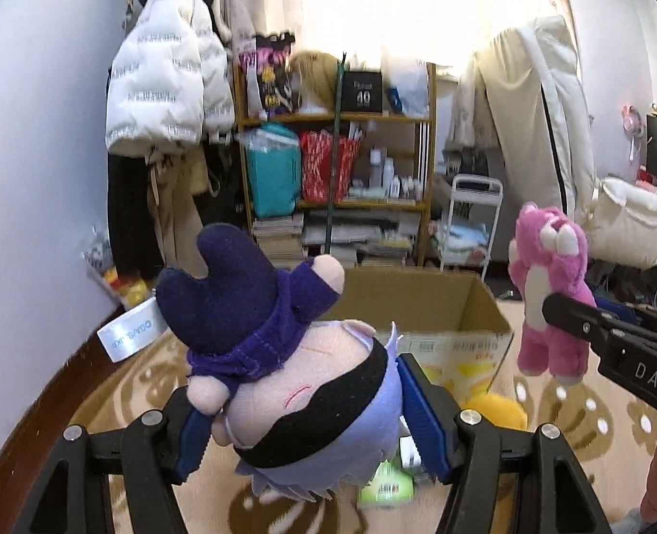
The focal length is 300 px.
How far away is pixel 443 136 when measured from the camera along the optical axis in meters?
1.144

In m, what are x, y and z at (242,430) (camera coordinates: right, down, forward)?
(-0.026, 0.050, 0.078)

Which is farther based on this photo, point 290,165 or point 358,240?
point 358,240

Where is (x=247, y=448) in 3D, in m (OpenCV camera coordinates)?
(-0.025, 0.057, 0.078)

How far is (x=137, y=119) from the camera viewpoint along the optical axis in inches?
21.23

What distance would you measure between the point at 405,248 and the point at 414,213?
5.62 inches

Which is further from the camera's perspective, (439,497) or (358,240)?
(358,240)

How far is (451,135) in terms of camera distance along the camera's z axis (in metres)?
1.112

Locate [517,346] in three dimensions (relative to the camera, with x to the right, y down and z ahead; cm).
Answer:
(31.8, 12.7, 40.7)

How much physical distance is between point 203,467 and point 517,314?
576 mm

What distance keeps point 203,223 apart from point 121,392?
2.873 feet

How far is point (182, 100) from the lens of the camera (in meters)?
0.624

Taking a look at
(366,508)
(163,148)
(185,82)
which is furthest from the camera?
(163,148)

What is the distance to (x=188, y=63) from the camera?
2.034 feet

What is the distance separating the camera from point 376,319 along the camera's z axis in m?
0.436

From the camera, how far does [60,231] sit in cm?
71.8

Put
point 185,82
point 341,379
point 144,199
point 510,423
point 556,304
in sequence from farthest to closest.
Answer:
point 144,199
point 185,82
point 510,423
point 556,304
point 341,379

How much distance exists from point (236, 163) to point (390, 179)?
621mm

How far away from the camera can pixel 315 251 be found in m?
1.181

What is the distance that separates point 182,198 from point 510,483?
1.137 metres

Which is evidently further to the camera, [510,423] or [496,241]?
[496,241]

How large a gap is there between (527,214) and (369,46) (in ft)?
3.515

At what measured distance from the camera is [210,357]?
7.9cm
